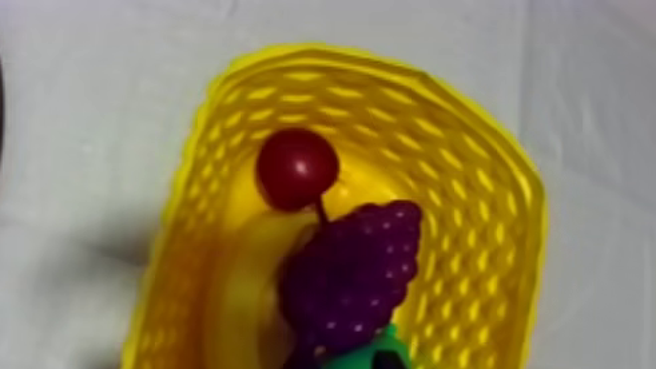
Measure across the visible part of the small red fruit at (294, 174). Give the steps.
True span ≈ 4.8 cm
Opposite edges: (284, 212), (308, 129)
Apparent span = √((308 - 284)² + (212 - 129)²) = 86 px
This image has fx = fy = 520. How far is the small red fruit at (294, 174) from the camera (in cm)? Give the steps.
Depth = focal length × true span / apparent span = 520 × 4.8 / 86 = 29.0 cm
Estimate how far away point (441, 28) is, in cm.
37.1
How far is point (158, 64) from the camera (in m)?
0.294
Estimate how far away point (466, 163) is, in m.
0.282
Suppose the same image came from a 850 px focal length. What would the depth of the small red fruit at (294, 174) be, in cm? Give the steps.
Depth = focal length × true span / apparent span = 850 × 4.8 / 86 = 47.4 cm
